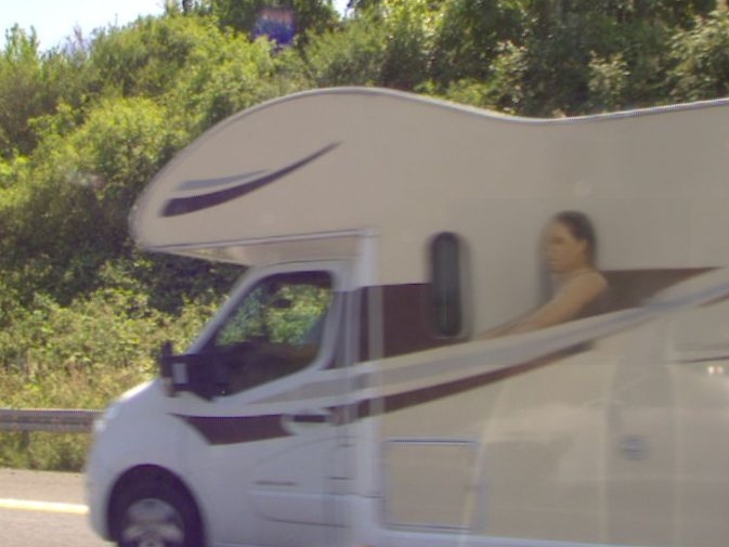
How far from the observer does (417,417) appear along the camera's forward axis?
6235mm

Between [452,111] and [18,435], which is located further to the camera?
[18,435]

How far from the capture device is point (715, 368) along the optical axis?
18.8 feet

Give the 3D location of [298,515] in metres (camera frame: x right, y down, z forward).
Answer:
(-0.41, 1.44, 6.56)

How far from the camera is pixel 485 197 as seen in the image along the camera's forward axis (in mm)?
6168

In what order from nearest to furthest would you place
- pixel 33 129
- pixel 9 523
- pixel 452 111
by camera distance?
1. pixel 452 111
2. pixel 9 523
3. pixel 33 129

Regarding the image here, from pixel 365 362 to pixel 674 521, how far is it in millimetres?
1997

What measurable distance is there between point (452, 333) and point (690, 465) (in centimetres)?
138

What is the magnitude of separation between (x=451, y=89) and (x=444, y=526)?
2.38 meters

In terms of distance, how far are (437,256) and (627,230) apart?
40.1 inches

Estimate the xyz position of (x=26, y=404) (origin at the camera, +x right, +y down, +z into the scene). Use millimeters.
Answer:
(-5020, 1857, 15195)

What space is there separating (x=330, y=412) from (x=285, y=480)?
516 millimetres

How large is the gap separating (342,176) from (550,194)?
1.21m

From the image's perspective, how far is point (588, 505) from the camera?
230 inches

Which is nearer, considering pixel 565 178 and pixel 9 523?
pixel 565 178

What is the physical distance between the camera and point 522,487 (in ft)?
19.6

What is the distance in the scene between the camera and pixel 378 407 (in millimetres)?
6449

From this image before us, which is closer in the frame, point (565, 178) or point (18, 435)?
point (565, 178)

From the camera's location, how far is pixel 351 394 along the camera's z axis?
650 centimetres

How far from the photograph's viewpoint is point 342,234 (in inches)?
254

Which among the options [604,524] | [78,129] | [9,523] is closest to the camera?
[604,524]

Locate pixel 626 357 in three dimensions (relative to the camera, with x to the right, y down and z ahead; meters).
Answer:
(1.33, 0.43, 5.84)

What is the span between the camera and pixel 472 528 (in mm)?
6040
